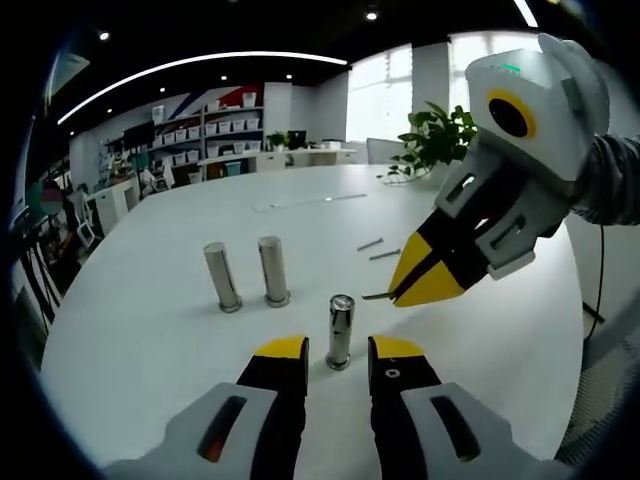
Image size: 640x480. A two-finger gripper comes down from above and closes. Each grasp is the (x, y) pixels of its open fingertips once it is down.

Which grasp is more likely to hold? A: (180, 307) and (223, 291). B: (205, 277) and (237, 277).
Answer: B

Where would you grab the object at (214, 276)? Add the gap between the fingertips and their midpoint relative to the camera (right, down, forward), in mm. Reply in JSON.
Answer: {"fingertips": [[201, 284], [242, 271]], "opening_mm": 41, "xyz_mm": [-98, 29, 167]}

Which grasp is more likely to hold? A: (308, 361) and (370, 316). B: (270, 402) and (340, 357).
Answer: A

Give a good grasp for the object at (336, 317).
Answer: [[312, 334], [368, 337]]

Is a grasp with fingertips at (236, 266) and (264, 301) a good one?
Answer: No

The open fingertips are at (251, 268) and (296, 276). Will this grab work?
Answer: Yes

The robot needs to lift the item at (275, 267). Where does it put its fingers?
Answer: [[251, 274], [296, 267]]

